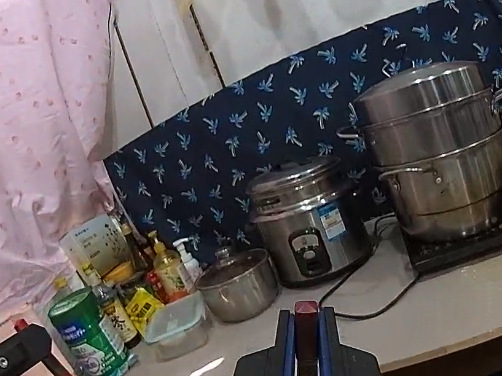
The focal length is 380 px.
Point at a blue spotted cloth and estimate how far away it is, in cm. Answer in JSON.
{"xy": [180, 180], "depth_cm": 112.7}
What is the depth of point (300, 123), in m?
1.016
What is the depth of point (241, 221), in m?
1.175
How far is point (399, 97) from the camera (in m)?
0.633
